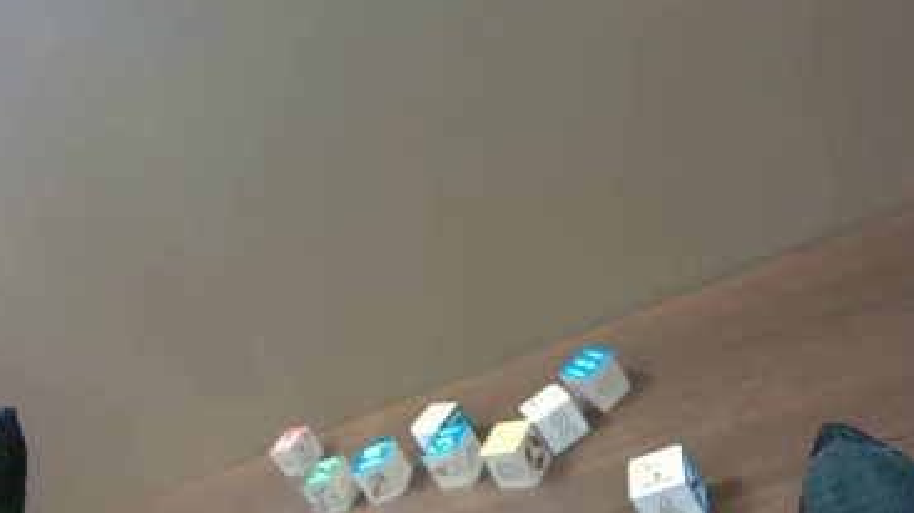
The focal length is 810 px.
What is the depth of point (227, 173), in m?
0.70
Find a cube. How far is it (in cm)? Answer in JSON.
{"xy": [668, 499], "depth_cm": 40.8}
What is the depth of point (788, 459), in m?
0.42
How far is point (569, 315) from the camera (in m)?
0.67
